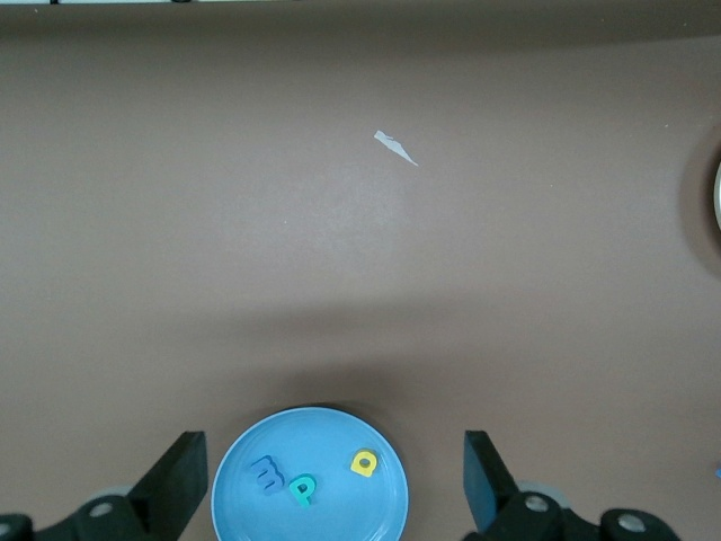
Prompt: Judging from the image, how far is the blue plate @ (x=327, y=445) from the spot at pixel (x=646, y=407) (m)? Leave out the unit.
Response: 0.354

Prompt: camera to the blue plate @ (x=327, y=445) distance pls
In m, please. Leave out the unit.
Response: 0.457

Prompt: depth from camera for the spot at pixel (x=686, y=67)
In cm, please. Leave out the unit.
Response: 46.5

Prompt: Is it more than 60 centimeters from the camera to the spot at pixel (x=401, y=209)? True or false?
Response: false

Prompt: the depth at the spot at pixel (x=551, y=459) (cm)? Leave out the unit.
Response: 47.6

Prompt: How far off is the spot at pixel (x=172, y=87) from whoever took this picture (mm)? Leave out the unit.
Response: 435

